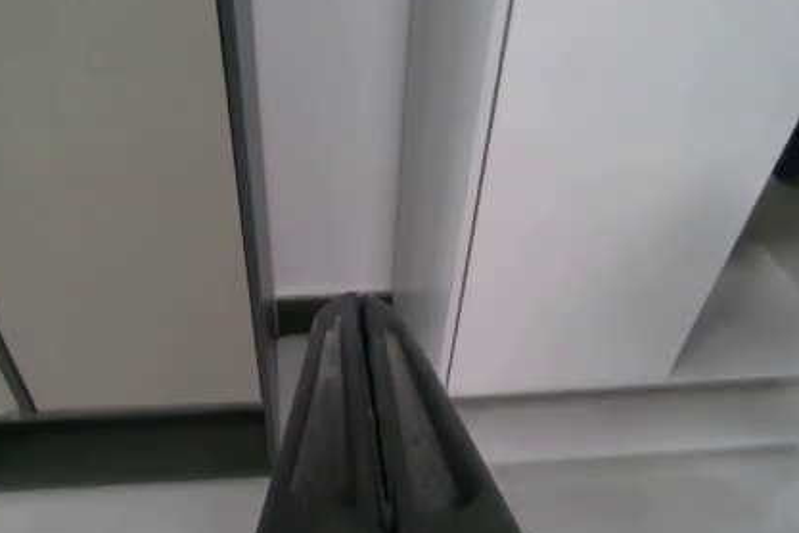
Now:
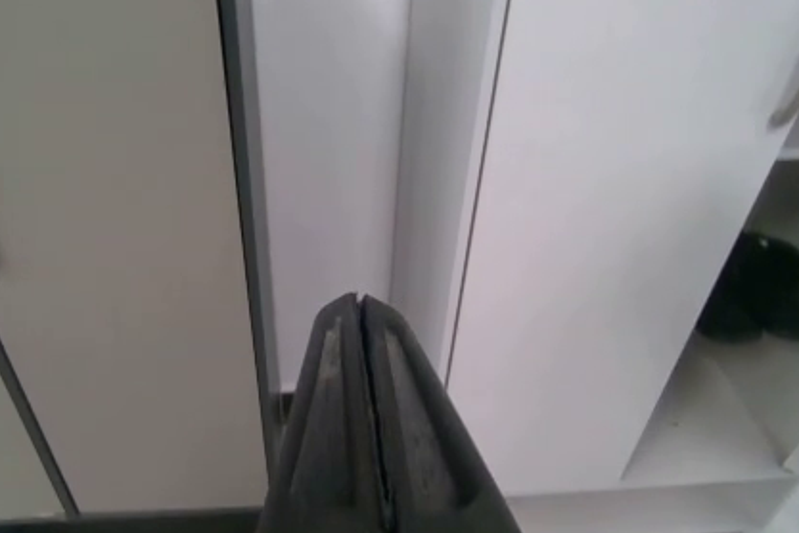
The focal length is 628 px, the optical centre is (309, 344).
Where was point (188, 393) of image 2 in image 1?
[159, 244]
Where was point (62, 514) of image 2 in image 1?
[16, 412]
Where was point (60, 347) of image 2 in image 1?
out of view
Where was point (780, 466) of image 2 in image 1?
out of view
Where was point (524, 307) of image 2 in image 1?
[571, 119]
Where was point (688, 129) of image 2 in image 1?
out of view
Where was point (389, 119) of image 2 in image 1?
out of view
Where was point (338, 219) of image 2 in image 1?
[340, 75]
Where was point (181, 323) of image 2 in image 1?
[146, 140]
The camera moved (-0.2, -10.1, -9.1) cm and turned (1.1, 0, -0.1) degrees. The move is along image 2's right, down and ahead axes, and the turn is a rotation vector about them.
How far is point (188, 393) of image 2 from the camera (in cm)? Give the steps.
Match in image 1: (159, 244)
Lens distortion: small
With the camera's turn undone = (159, 244) rotated by (-1.1, 0, 0.1) degrees = (160, 256)
Shift in y = 256 - 393 = -137 px
Pixels from centre = 256 - 344 = -88 px
Depth = (focal length * move down - pixels from centre * move ahead) / shift = (628 * (-10.1) - (-88) * (-9.1)) / (-137) = (-6342.8 - 800.8) / (-137) = -7143.6 / (-137) = 52.1 cm
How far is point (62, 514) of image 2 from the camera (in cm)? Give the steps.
Match in image 1: (16, 412)
Lens distortion: small
With the camera's turn undone = (16, 412) rotated by (-1.1, 0, 0.1) degrees = (15, 424)
Shift in y = 424 - 514 = -90 px
Pixels from centre = 424 - 344 = 80 px
Depth = (focal length * move down - pixels from centre * move ahead) / shift = (628 * (-10.1) - 80 * (-9.1)) / (-90) = (-6342.8 - (-728)) / (-90) = -5614.8 / (-90) = 62.4 cm
